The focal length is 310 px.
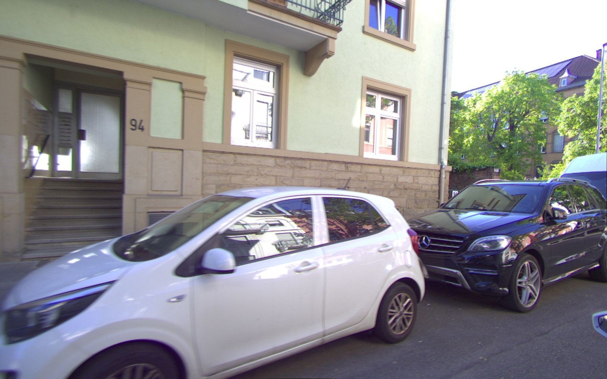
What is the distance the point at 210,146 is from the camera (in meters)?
6.17

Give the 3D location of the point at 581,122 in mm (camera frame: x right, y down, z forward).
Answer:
(18568, -4472, 20972)

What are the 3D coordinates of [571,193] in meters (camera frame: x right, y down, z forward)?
(4.31, 0.03, 5.06)

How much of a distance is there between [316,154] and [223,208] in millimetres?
5426

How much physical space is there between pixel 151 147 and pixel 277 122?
104 inches

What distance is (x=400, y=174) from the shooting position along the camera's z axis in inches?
355

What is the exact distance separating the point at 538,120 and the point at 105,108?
45.4m

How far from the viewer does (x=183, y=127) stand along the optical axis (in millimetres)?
5892

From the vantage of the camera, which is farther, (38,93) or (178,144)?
(38,93)

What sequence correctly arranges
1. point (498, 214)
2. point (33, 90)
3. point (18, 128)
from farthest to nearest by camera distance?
1. point (33, 90)
2. point (18, 128)
3. point (498, 214)

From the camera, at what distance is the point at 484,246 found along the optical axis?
13.0 feet

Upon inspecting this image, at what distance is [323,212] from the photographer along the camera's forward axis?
8.99ft

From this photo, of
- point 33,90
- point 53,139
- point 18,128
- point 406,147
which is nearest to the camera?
point 18,128

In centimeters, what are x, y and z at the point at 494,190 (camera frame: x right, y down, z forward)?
(322, -3, 530)

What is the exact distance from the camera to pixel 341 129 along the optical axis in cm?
791

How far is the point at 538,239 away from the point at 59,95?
9.96 m

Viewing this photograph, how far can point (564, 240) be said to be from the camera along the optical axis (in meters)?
4.69

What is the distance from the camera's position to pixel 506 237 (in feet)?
12.4

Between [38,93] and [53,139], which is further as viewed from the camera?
[53,139]

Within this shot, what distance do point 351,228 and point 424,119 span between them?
754cm

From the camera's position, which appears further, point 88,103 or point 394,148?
point 394,148

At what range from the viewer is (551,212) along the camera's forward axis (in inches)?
178

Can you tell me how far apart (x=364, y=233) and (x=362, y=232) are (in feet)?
0.20
